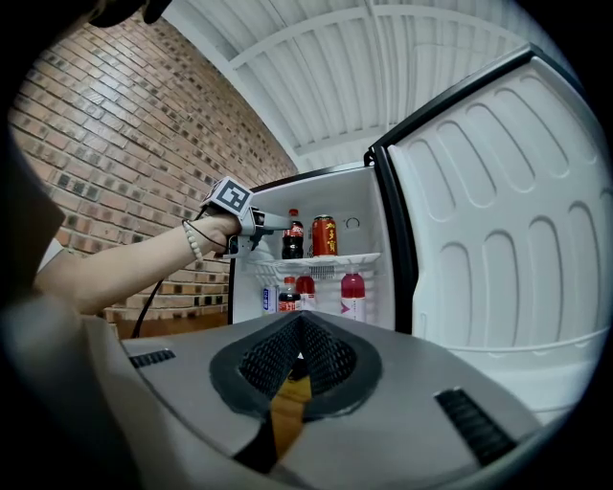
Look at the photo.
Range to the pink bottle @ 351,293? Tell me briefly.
The depth is 0.349 m.
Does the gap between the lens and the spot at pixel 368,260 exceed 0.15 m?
Yes.
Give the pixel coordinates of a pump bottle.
I don't see the pump bottle anywhere in the frame.
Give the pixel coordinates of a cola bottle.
290,239
